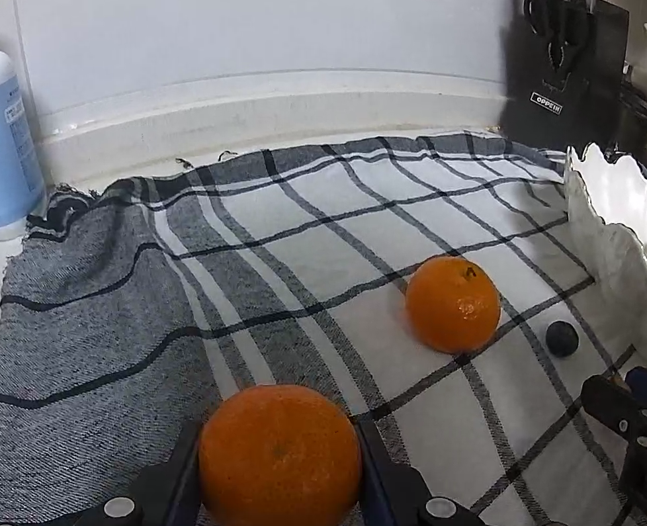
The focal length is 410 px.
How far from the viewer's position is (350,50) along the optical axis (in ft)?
1.169

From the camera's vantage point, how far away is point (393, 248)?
0.821 feet

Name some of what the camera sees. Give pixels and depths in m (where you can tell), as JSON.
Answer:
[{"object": "checked cloth", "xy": [151, 289], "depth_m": 0.189}, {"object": "knife block", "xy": [568, 71], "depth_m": 0.366}, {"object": "dark blueberry", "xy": [561, 337], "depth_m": 0.197}, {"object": "white wall panel", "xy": [257, 11], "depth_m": 0.292}, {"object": "white scalloped bowl", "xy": [608, 223]}]

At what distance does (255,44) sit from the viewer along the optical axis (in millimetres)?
311

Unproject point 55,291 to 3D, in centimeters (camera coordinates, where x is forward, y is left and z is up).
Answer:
(18.3, 14.1, -1.1)

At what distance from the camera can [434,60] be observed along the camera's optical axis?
1.330ft

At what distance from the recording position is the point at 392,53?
1.241 feet

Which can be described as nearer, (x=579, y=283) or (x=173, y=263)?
(x=173, y=263)

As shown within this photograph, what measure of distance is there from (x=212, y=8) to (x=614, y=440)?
0.393 metres

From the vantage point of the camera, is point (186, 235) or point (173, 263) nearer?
point (173, 263)

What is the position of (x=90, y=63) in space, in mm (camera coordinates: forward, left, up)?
(250, 171, 162)

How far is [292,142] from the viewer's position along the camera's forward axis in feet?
1.163

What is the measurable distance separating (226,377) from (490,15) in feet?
1.585

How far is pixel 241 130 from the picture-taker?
336 mm

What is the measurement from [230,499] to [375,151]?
0.307 metres

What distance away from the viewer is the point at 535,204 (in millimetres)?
332

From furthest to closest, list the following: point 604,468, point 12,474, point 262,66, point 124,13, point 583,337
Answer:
point 262,66 > point 124,13 > point 583,337 > point 604,468 > point 12,474

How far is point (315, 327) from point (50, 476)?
5.40 inches
